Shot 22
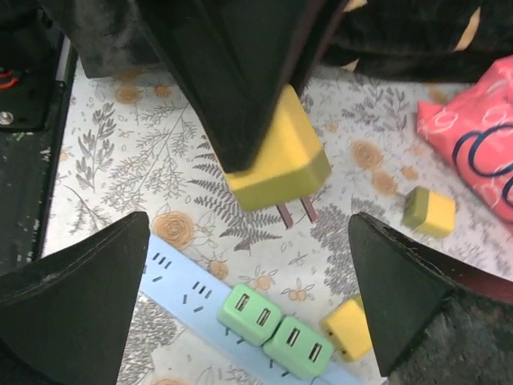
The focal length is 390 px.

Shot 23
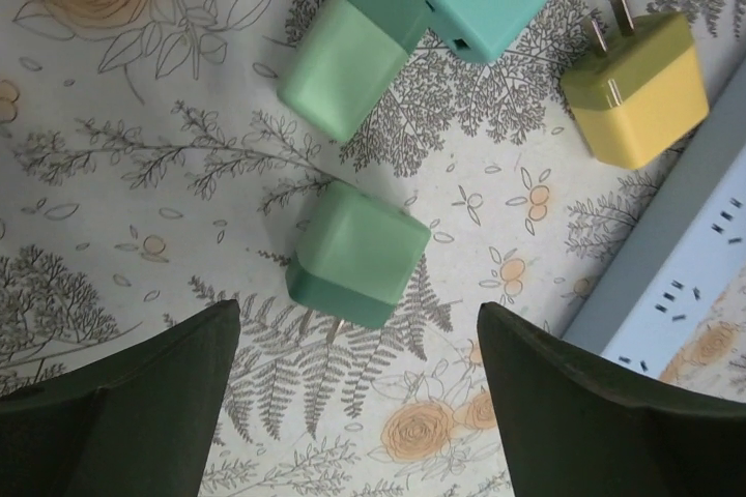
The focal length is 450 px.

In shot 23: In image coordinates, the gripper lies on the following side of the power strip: left.
